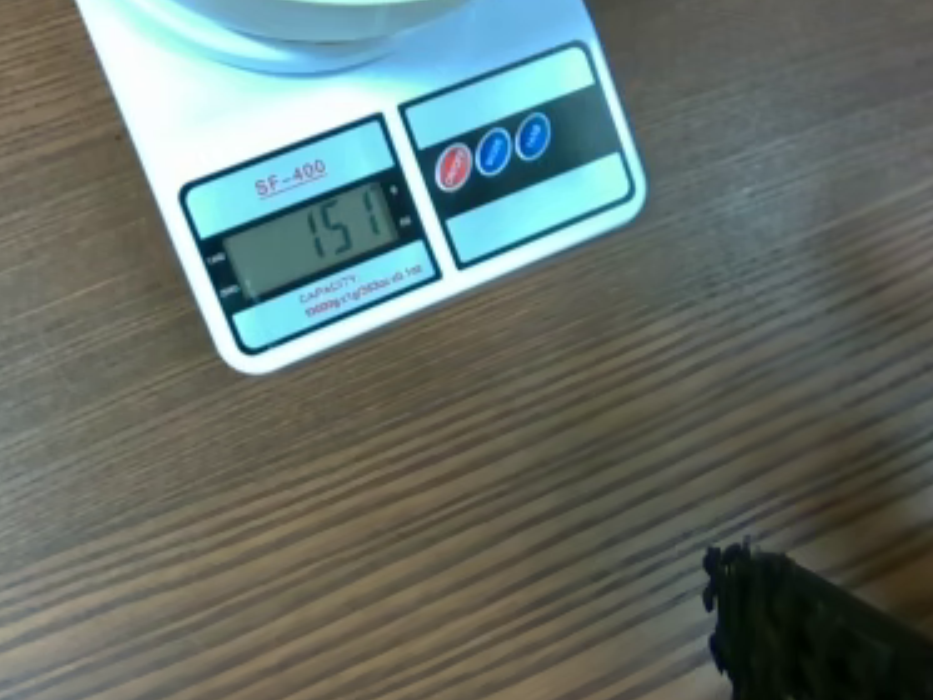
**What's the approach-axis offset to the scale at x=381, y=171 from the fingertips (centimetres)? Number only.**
17.5

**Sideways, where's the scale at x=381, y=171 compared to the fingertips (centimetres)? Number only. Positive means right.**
0.8

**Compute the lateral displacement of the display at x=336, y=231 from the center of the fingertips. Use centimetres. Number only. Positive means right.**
-0.6

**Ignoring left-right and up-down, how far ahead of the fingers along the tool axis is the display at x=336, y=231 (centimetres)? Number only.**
16.5

